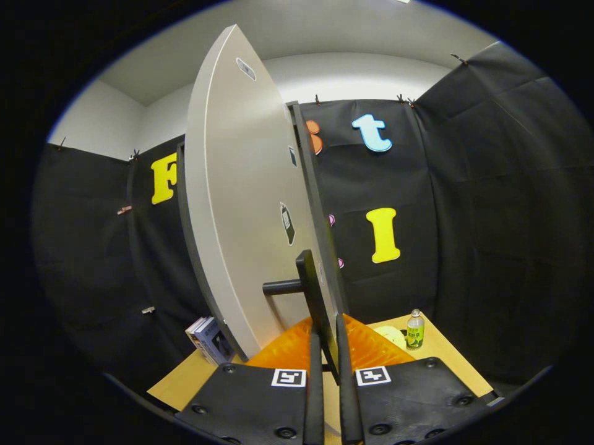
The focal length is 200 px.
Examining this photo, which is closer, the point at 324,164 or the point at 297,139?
the point at 297,139

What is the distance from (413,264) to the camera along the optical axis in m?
0.792

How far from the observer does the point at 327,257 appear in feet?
1.127

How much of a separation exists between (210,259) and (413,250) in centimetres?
90.0

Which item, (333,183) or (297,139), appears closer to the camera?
(297,139)

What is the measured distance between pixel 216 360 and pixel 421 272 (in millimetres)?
977

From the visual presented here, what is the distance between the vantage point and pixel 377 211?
0.819 m

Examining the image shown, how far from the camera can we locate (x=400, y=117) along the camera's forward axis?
797 millimetres

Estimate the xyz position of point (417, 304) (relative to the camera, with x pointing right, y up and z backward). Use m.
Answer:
(0.579, -0.462, -0.786)

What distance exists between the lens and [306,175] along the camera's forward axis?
14.11 inches

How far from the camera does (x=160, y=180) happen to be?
3.000 feet

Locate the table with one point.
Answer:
(451, 358)

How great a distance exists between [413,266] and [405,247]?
116mm

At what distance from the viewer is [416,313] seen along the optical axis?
18.46 inches

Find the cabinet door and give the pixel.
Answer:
[241,204]

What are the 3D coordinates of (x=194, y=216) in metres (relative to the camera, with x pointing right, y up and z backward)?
(-0.058, 0.004, -0.104)

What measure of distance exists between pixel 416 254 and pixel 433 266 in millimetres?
125

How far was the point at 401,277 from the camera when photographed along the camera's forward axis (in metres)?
0.801
